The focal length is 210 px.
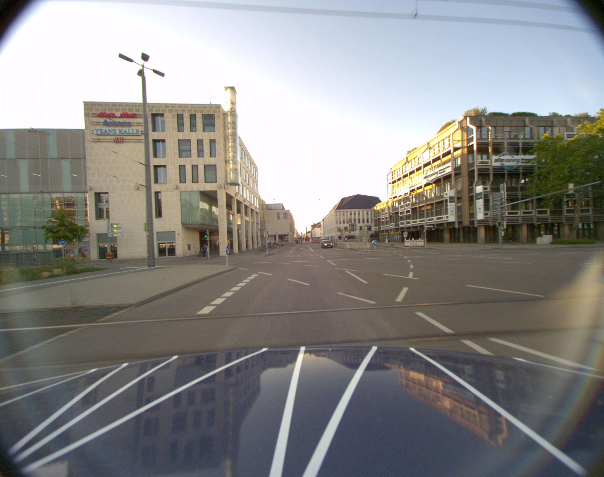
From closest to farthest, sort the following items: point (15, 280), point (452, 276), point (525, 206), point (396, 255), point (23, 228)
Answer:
point (452, 276)
point (15, 280)
point (396, 255)
point (23, 228)
point (525, 206)

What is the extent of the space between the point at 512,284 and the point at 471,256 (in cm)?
1103

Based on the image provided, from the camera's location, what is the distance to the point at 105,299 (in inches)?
241

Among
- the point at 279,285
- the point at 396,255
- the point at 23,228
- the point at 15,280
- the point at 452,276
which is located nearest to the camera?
the point at 279,285

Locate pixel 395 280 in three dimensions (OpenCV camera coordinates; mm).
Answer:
(3560, 1514, 8162)

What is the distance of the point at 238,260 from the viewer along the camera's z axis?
22202mm

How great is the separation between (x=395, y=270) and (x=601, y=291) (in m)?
5.89

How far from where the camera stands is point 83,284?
920cm

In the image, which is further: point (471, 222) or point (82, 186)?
point (471, 222)

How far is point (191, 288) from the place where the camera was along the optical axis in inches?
306

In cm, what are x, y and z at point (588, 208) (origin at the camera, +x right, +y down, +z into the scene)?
(4677, -536, 3474)

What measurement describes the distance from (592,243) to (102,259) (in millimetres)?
64755

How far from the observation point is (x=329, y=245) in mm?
38836

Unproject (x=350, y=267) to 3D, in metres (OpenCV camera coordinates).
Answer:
(2.81, 1.55, 12.51)

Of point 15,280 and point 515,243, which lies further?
point 515,243

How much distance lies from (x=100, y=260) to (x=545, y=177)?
207 ft

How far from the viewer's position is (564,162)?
2663 cm

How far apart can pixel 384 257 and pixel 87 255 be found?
37.1m

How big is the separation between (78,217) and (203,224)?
15.6 meters

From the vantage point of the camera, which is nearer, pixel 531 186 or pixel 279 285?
pixel 279 285

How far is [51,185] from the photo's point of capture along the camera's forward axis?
27838 millimetres

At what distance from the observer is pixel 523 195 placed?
29531mm

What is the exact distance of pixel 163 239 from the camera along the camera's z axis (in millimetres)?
28927
